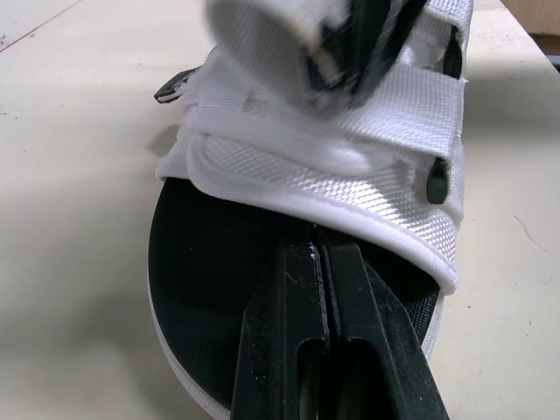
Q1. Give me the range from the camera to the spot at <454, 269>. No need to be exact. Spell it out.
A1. nine centimetres

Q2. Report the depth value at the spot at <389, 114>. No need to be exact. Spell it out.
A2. eight centimetres

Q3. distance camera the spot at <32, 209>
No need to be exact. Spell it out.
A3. sixteen centimetres

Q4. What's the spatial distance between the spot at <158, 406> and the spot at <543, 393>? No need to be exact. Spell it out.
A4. twelve centimetres

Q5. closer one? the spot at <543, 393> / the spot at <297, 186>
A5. the spot at <297, 186>

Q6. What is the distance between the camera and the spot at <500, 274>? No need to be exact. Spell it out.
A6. thirteen centimetres

